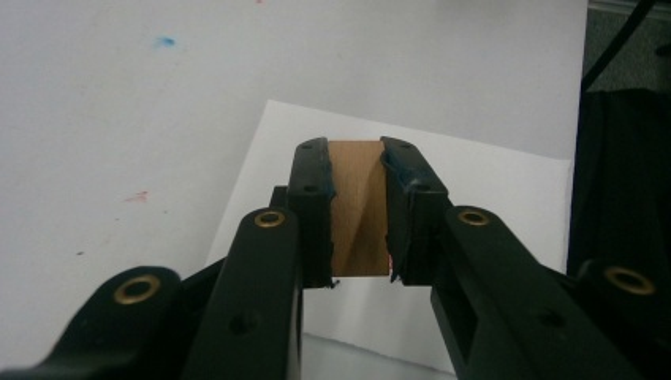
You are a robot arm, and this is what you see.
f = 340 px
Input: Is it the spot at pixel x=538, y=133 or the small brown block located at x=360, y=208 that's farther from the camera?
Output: the spot at pixel x=538, y=133
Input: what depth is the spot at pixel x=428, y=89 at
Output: 17.7 cm
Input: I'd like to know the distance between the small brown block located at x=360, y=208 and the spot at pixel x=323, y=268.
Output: 2.5 cm
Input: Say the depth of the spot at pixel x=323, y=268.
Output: 8.7 cm
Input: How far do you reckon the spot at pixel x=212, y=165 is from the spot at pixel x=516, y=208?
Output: 14.4 cm
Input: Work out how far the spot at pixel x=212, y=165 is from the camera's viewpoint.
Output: 17.0 cm
